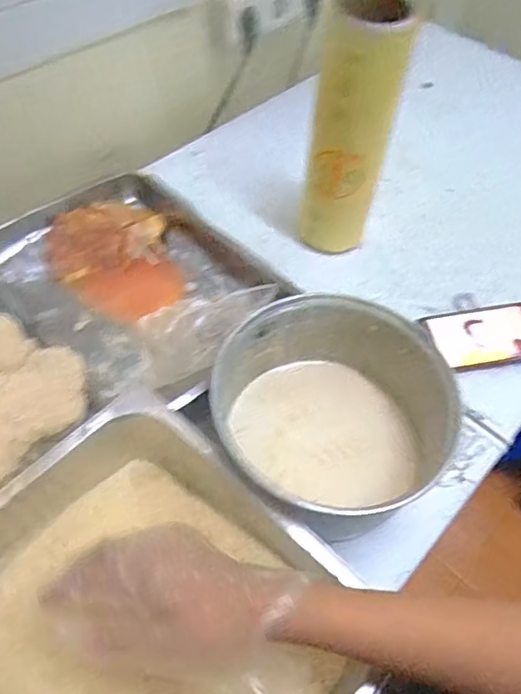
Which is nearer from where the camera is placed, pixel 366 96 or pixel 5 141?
pixel 366 96

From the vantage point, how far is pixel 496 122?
102.1cm

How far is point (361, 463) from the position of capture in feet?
1.954

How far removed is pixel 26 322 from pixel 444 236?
1.934ft

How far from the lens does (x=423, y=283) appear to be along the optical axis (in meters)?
0.788

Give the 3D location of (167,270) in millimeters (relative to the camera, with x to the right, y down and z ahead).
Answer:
(-127, -104, 762)

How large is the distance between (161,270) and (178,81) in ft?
1.309

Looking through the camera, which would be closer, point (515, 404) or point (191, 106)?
point (515, 404)

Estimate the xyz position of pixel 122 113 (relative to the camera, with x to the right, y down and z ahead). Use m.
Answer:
(-0.231, -0.391, 0.931)

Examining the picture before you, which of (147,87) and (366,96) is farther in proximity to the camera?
(147,87)

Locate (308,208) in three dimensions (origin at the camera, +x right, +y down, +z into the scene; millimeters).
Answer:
(64, -184, 739)

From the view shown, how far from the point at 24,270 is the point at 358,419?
1.577 feet

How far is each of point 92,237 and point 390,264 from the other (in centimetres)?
42.0

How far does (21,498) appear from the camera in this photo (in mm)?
490

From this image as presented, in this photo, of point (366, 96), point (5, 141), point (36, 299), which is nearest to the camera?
point (366, 96)

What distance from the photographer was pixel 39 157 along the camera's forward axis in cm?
86.1

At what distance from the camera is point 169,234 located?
2.578 ft

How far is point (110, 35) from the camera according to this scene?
0.855m

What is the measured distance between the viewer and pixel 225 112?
101.6 centimetres

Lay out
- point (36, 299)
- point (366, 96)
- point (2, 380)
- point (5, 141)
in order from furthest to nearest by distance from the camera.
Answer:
point (5, 141) > point (36, 299) > point (366, 96) > point (2, 380)

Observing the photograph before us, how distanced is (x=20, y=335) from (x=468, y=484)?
0.510 m

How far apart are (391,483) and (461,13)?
1.281 m

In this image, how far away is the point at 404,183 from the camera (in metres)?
0.878
